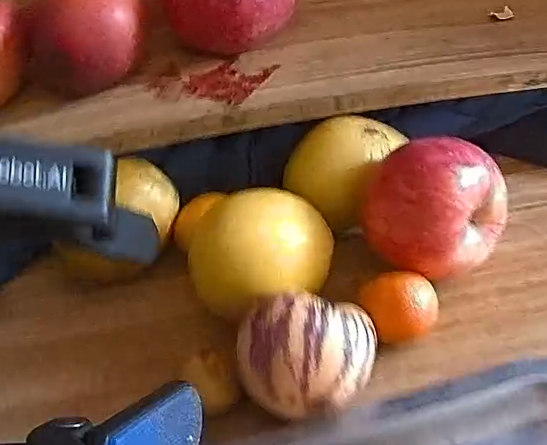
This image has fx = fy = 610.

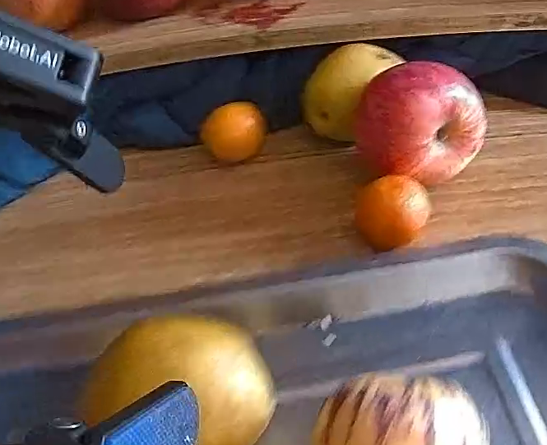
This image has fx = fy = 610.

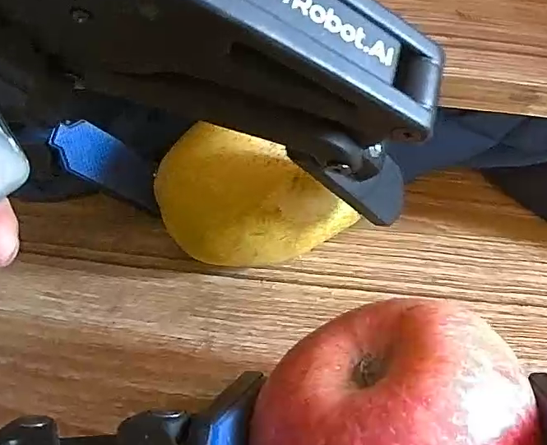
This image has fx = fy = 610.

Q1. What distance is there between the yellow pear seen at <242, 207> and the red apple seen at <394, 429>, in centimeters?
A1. About 9.5 centimeters.

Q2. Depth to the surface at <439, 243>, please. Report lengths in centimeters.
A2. 21.2 centimeters.

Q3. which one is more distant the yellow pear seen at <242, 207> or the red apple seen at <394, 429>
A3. The yellow pear is more distant.

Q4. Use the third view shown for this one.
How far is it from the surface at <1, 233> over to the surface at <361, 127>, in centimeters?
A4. Roughly 7.9 centimeters in a straight line.

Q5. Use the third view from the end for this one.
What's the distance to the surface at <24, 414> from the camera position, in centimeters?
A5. I'd say 25.2 centimeters.

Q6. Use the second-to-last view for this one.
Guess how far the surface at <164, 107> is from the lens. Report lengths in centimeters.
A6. The camera is 37.0 centimeters from the surface at <164, 107>.

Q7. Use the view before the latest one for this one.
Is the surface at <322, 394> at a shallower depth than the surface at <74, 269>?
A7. yep

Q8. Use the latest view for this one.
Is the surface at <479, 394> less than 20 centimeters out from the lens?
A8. yep

